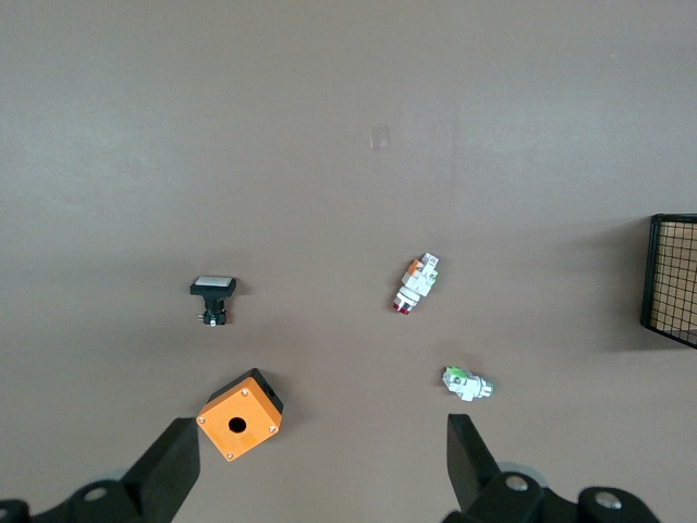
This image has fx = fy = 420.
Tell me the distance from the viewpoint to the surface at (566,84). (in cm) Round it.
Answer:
53 cm
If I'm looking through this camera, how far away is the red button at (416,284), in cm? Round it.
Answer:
53 cm
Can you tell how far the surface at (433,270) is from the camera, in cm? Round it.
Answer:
53 cm
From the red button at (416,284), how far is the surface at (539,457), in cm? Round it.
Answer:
34 cm
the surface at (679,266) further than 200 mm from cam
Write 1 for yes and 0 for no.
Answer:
1
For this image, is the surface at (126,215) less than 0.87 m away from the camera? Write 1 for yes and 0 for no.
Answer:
1
